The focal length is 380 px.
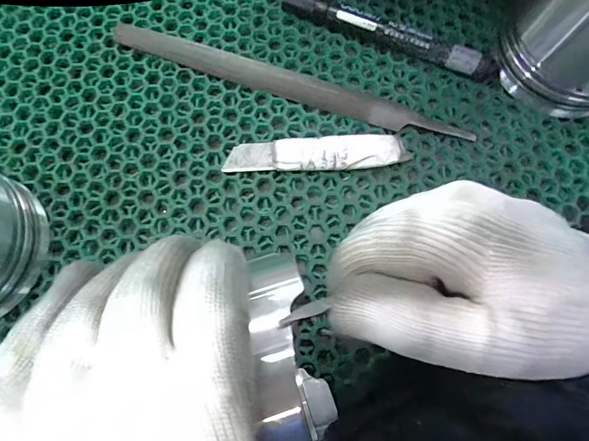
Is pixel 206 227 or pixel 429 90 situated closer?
pixel 206 227

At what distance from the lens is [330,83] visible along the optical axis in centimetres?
24.8

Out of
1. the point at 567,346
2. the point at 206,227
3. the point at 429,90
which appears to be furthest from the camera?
the point at 429,90

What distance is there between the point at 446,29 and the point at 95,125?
24.5 centimetres

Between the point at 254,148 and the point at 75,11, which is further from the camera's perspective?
the point at 75,11

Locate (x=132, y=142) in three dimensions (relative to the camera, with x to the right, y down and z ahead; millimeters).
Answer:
(-103, -50, 238)

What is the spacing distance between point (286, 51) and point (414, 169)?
0.387ft

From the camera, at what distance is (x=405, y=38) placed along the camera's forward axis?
0.788 feet

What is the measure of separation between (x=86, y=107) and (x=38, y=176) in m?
0.05

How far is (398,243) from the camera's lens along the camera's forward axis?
129 mm

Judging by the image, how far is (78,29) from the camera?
10.16 inches

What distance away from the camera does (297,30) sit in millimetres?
259

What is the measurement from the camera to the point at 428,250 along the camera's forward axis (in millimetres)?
126

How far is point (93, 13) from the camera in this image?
0.857ft

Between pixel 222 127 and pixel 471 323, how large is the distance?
0.608ft

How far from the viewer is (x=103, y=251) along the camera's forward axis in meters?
0.22

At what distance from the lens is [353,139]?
0.760 feet

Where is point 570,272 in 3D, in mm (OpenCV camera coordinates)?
(88, 17, 119)

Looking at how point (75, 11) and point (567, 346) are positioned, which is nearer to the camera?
point (567, 346)

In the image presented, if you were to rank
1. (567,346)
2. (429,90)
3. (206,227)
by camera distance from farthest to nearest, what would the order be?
(429,90) → (206,227) → (567,346)

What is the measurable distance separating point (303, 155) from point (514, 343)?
0.15m

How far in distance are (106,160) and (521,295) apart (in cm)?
23.0

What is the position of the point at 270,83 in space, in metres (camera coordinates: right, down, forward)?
(-0.016, -0.091, 0.247)
